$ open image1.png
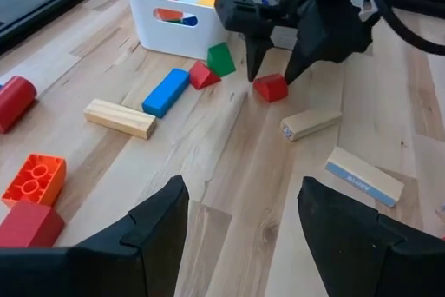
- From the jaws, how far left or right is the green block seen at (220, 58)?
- 0.6 centimeters left.
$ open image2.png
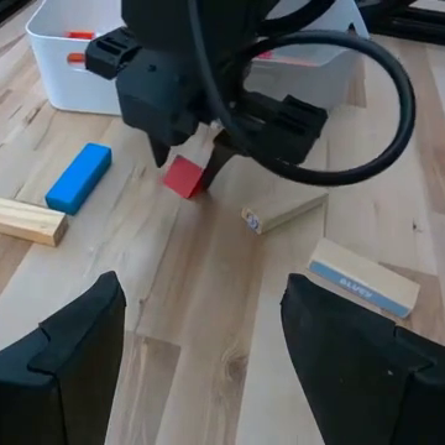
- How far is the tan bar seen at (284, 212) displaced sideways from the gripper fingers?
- 8.7 centimeters right.
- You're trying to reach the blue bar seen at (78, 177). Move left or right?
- Left.
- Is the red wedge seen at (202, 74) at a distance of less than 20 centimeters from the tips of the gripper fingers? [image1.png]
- Nope.
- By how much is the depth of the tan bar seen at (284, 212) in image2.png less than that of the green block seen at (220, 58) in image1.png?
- 5.3 centimeters.
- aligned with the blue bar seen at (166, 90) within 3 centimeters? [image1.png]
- Nope.
